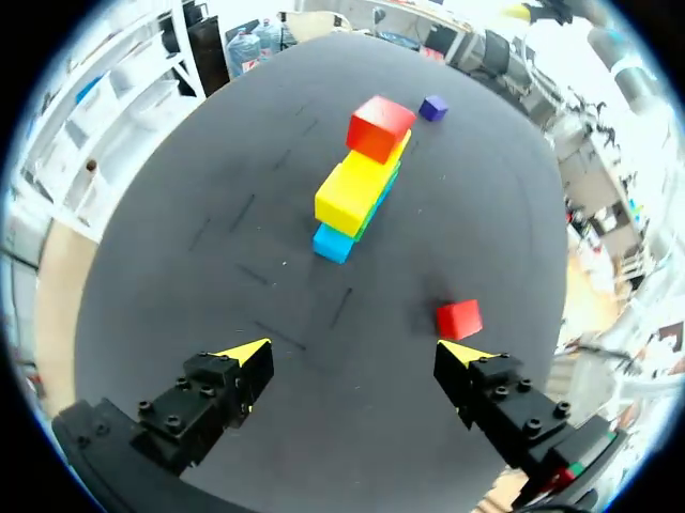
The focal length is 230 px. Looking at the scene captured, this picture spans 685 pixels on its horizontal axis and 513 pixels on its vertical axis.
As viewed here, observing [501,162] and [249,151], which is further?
[501,162]

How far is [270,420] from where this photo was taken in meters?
0.161

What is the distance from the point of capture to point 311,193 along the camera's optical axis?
223mm

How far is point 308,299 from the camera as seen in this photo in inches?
7.70

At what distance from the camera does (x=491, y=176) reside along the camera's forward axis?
27.4 cm

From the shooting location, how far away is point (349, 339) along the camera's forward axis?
0.192 m

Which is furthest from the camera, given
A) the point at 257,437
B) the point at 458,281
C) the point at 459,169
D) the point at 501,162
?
the point at 501,162

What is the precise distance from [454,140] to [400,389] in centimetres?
33.7

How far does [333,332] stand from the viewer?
0.627 ft

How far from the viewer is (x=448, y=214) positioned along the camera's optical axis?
0.240m

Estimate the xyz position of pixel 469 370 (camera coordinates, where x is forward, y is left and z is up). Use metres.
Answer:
(0.069, -0.043, -0.041)

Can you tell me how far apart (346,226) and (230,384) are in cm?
10.5

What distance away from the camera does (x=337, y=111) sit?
0.262 metres

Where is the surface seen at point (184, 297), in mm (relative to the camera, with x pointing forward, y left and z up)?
(176, 167, -36)

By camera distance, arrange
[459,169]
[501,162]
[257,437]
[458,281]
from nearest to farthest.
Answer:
[257,437] → [458,281] → [459,169] → [501,162]

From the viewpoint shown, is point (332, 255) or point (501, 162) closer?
point (332, 255)

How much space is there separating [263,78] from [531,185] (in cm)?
50.7

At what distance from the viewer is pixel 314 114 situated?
0.836ft

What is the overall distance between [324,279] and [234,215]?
0.375 feet

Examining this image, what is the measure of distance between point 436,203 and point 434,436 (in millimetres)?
261

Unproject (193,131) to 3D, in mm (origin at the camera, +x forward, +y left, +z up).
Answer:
(224, 230, 187)

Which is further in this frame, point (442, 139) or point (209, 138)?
point (442, 139)

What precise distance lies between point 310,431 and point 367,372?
0.081m
